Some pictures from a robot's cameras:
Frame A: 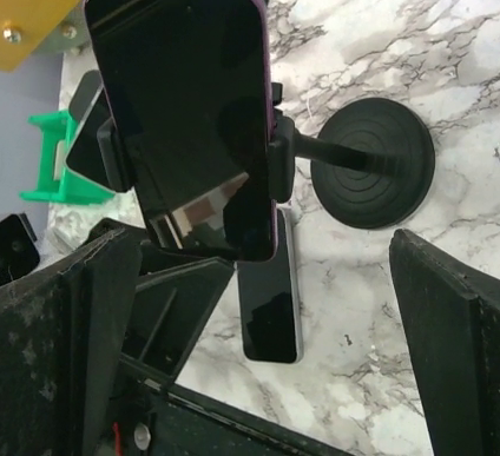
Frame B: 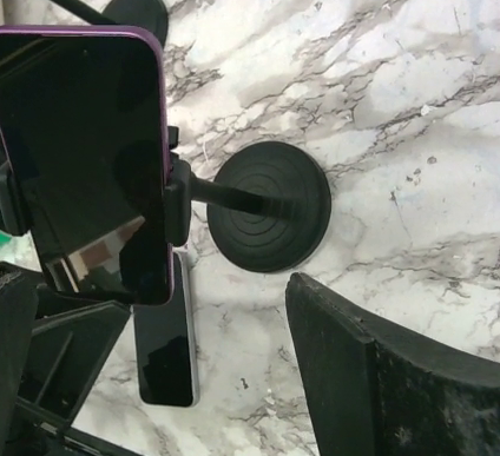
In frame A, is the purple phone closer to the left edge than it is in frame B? no
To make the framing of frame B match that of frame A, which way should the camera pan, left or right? left
